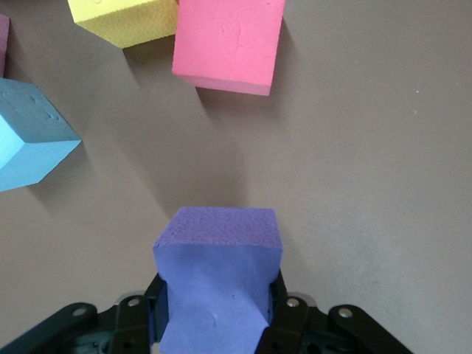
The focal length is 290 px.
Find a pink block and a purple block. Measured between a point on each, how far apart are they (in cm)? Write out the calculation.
Pink block: at (226, 38), depth ≈ 16.1 cm
Purple block: at (218, 254), depth ≈ 13.1 cm
Offset in the image plane ≈ 11.4 cm
Depth offset = 16.1 - 13.1 = 3.0 cm
Total distance = √(offset in the image plane² + depth offset²) = √(11.4² + 3.0²) = 11.8 cm
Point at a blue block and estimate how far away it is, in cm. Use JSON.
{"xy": [37, 138], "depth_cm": 19.5}
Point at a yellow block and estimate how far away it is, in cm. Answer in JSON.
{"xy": [125, 22], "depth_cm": 18.1}
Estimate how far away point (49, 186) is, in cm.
25.1
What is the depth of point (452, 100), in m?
0.214
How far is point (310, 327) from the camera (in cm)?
10.6
